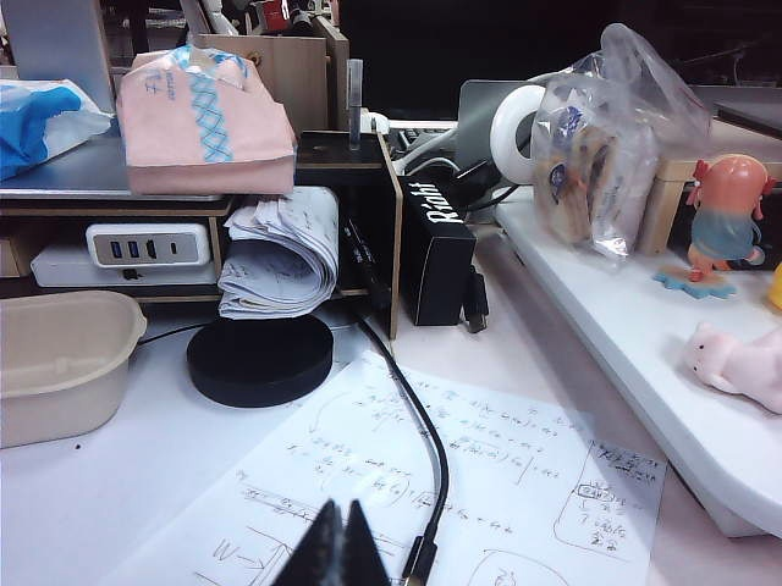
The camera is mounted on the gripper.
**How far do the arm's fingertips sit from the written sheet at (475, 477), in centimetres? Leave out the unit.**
23.8

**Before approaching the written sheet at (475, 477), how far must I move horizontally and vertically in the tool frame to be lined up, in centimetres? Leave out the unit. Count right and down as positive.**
[5.0, 17.4]

